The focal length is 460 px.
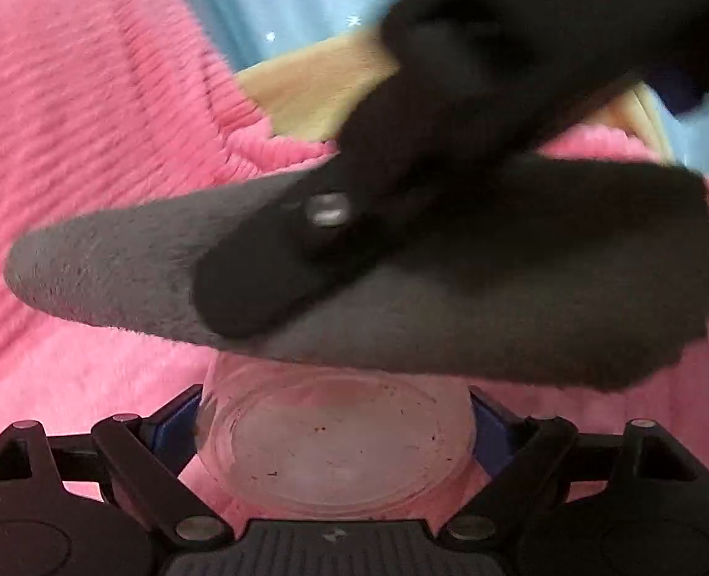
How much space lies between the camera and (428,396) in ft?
0.39

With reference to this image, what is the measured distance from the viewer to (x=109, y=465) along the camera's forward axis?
7.9 centimetres

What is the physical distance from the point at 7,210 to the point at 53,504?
12.55 inches

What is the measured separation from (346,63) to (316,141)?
0.10 metres

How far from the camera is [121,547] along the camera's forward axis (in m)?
0.05

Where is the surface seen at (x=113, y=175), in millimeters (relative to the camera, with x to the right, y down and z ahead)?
(-218, -104, 379)

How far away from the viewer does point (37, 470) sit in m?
0.07

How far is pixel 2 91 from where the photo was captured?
26.9 centimetres

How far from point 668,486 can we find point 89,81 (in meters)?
0.48

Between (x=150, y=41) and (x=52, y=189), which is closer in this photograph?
(x=52, y=189)

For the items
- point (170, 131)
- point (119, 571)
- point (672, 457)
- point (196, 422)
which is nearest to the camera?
point (119, 571)

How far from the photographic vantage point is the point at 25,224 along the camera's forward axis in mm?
292

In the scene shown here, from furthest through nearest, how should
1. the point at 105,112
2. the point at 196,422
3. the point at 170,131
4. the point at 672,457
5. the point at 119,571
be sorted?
the point at 170,131 > the point at 105,112 > the point at 196,422 > the point at 672,457 > the point at 119,571

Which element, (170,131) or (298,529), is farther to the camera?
(170,131)

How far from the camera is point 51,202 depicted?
1.037ft

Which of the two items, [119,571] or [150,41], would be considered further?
[150,41]

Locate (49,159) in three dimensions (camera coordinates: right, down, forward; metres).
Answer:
(-0.248, -0.106, 0.314)

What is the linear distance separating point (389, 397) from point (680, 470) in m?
0.07

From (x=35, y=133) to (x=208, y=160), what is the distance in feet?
0.70

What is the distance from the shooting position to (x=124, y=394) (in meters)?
0.27

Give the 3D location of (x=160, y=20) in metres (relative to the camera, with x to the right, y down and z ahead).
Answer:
(-0.217, -0.306, 0.437)

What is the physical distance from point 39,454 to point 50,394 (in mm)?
262

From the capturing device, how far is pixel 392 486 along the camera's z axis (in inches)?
4.26
